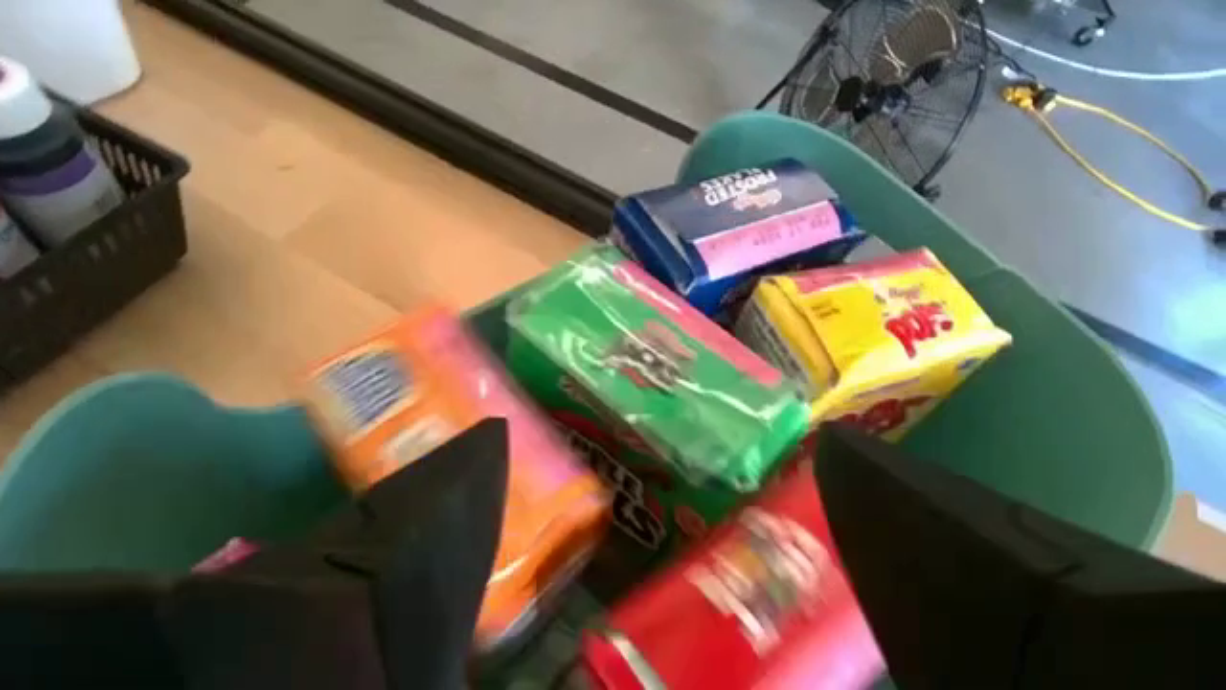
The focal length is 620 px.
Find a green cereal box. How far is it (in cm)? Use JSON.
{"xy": [675, 409], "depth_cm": 15.3}
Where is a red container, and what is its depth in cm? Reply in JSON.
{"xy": [742, 621], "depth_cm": 13.2}
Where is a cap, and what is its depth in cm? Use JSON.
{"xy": [31, 115], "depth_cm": 21.8}
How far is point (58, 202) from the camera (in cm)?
23.5
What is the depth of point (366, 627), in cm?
5.7
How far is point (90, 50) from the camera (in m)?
0.319
